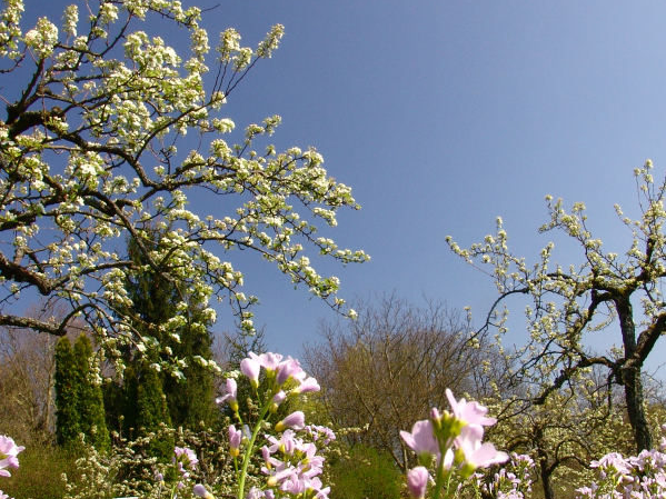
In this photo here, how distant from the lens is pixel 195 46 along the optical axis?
8.64 meters

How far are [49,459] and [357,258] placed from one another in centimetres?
681

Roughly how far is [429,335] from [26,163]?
1532 cm

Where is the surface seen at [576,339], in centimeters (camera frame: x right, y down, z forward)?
(450, 167, 1055)

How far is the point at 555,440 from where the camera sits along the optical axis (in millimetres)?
12905

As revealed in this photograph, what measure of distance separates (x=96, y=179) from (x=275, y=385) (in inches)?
269

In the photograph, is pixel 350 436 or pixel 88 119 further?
pixel 350 436

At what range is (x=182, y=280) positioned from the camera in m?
8.38

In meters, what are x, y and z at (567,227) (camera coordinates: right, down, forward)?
(4.68, -0.42, 11.59)

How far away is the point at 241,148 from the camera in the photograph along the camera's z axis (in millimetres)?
8733

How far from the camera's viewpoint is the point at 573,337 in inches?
412

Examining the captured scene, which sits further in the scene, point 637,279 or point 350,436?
point 350,436

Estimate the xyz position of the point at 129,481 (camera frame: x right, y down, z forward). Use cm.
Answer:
(-316, 364, 911)

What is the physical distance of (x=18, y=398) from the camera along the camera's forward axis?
26.9m

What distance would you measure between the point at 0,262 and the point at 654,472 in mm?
8619

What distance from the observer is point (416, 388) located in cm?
1775

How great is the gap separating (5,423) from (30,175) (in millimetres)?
20363

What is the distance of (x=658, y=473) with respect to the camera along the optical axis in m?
3.00

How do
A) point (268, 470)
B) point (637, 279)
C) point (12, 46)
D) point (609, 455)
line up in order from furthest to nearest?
point (637, 279) > point (12, 46) > point (609, 455) > point (268, 470)

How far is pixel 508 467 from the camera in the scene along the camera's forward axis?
479 cm

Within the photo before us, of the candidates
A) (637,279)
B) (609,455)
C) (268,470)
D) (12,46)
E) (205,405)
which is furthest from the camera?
(205,405)

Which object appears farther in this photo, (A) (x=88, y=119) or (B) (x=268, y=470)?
(A) (x=88, y=119)

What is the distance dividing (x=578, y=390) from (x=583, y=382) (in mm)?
1366
